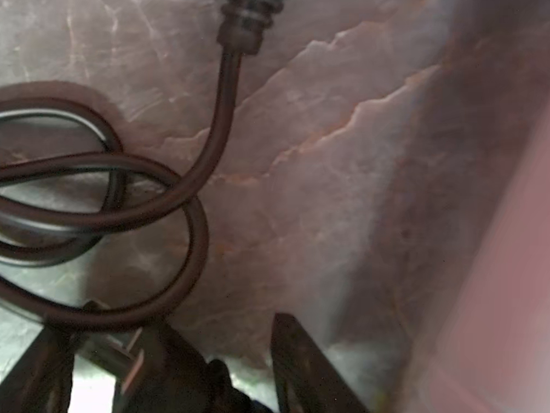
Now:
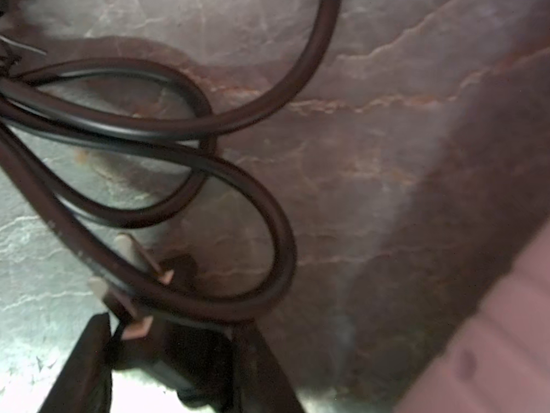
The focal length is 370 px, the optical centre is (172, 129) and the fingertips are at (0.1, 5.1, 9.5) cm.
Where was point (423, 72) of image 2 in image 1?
[241, 152]
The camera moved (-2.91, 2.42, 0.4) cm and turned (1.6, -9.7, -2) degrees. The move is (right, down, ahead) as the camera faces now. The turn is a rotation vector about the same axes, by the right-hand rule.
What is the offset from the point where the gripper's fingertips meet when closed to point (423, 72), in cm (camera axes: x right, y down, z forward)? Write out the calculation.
In image 1: (241, 152)
Lens distortion: small
With the camera's turn undone = (241, 152) rotated by (-1.6, 9.7, 2) degrees = (308, 167)
Shift in x = 308 - 423 = -115 px
Pixels from centre = 308 - 172 = 136 px
Depth = (focal length * move right - pixels from centre * move ahead) / shift = (370 * (-2.91) - 136 * 0.4) / (-115) = (-1076.7 - 54.4) / (-115) = -1131.1 / (-115) = 9.8 cm
Right of the camera = (x - centre x) * depth / focal length = (423 - 172) * 9.8 / 370 = 6.6 cm
Down from the camera = (y - centre y) * depth / focal length = (72 - 129) * 9.8 / 370 = -1.5 cm
Offset = (right, down, depth) - fingertips = (6.6, -1.5, 9.8) - (0.1, 5.1, 9.5) = (6.5, -6.6, 0.3) cm
Between the fingers? no
